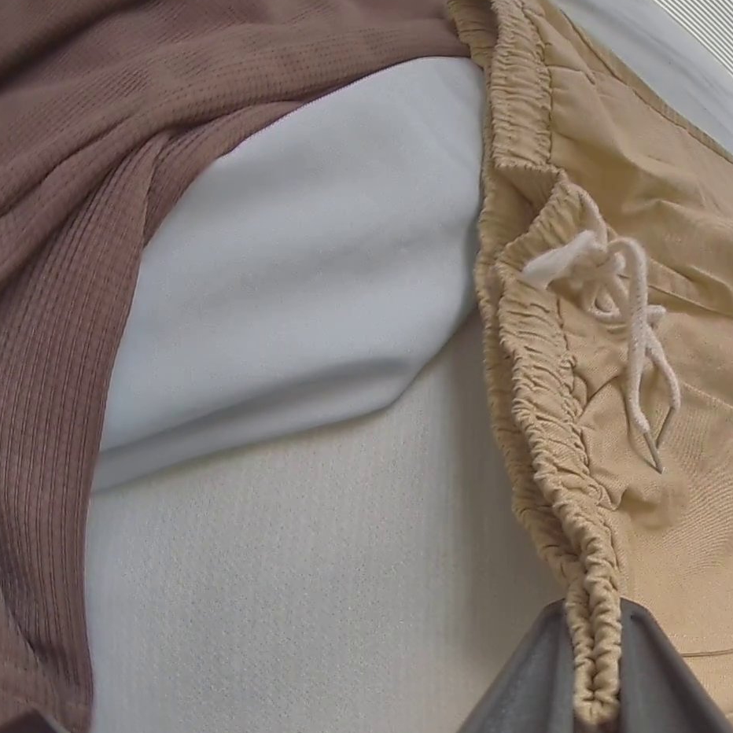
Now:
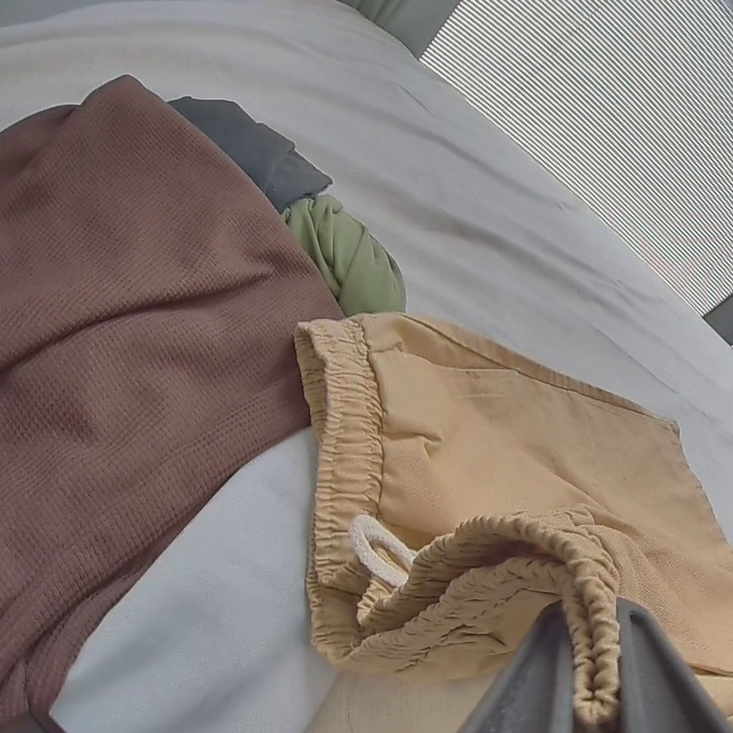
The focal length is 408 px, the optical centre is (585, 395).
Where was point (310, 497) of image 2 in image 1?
[483, 101]
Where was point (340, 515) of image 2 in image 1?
[517, 112]
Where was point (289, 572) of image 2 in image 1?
[467, 155]
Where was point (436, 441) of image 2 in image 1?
[590, 84]
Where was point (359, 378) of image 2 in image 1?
[520, 18]
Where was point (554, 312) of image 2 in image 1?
[649, 74]
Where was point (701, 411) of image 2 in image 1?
out of view
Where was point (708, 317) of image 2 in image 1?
out of view
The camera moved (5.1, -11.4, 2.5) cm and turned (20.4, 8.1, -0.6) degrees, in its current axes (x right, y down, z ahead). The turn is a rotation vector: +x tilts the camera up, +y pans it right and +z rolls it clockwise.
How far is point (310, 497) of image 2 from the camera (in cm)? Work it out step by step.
In image 1: (483, 101)
Lens distortion: too large to triangulate
Depth by eye ≈ 15.6 cm
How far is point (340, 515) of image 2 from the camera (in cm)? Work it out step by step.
In image 1: (517, 112)
Lens distortion: too large to triangulate
Depth by eye ≈ 15.4 cm
